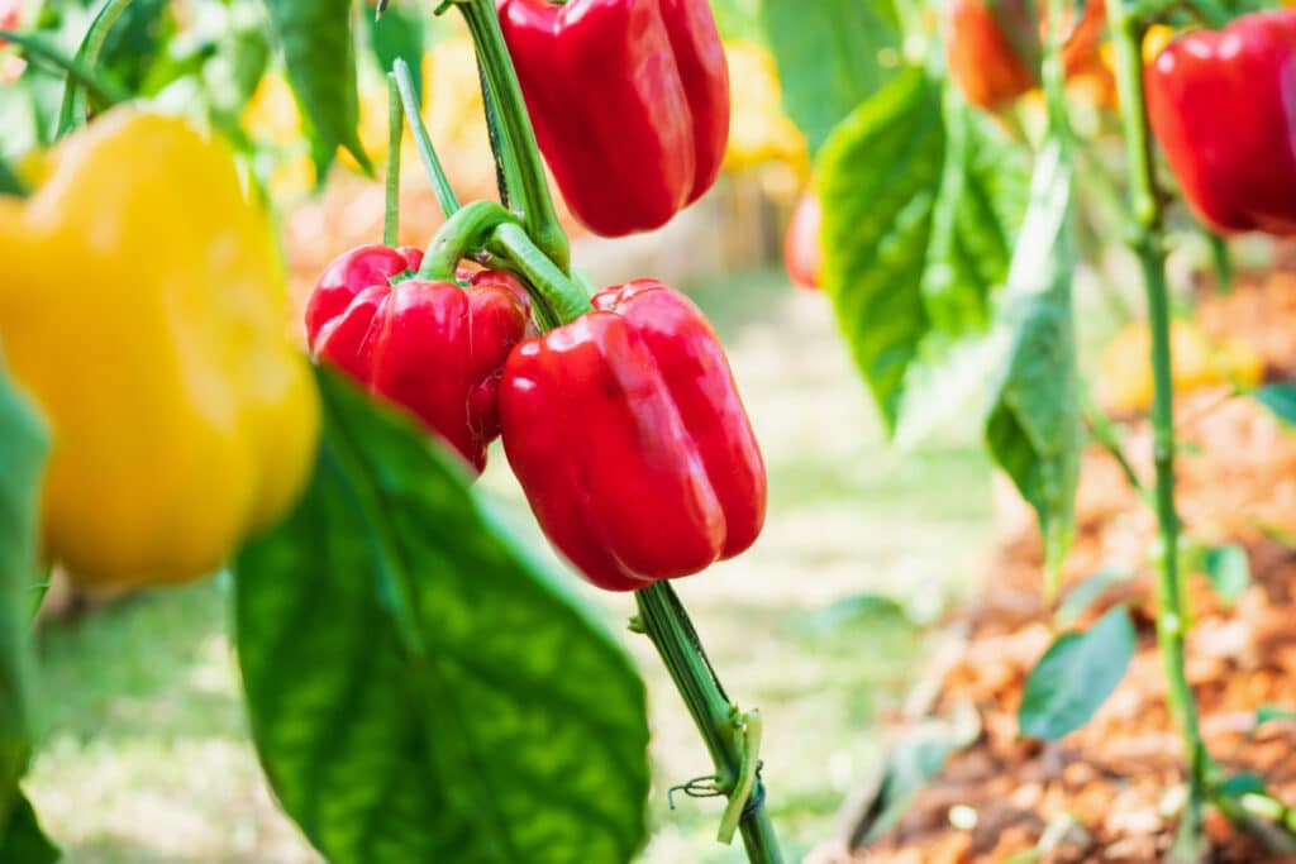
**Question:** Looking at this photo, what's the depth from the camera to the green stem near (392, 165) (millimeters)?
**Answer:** Roughly 689 millimeters

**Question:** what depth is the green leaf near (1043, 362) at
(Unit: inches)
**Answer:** Roughly 33.3 inches

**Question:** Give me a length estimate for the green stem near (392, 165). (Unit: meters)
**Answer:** Roughly 0.056 meters

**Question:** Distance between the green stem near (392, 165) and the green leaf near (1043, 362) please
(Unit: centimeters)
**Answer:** Roughly 29.2 centimeters

